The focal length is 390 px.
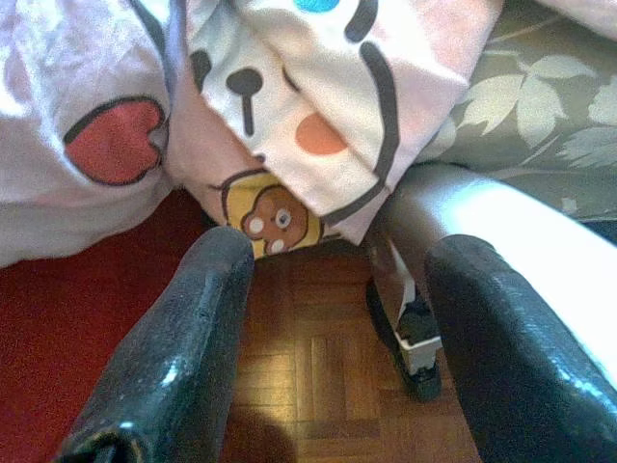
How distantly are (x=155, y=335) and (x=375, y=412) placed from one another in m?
0.60

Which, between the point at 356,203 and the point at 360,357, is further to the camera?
the point at 360,357

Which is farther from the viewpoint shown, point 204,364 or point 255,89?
point 255,89

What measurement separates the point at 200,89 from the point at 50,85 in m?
0.07

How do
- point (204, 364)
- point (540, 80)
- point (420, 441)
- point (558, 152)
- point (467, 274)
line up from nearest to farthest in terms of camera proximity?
point (204, 364) < point (467, 274) < point (540, 80) < point (558, 152) < point (420, 441)

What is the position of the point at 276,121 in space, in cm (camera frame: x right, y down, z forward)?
(-1.7, -6.1, 21.8)

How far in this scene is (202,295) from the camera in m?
0.07

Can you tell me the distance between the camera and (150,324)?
62 mm

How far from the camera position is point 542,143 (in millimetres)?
266

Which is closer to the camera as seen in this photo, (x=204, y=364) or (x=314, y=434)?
(x=204, y=364)

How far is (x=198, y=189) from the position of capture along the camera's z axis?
0.26 m

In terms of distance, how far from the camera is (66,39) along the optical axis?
189 mm

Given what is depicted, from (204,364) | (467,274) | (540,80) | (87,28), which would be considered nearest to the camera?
(204,364)

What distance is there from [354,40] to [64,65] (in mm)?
144

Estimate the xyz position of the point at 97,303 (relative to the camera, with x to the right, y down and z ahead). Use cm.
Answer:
(-18.5, 6.5, 34.5)

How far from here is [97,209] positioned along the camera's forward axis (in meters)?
0.24

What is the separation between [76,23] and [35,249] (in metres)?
0.13

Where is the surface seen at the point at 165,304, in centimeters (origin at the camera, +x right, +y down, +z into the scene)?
(-2.4, 1.3, 6.6)

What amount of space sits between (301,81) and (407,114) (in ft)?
0.20

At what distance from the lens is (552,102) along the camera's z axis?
0.807ft

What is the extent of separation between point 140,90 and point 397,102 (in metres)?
0.14

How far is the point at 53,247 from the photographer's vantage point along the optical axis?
242 millimetres

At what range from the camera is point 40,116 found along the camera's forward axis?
7.52 inches
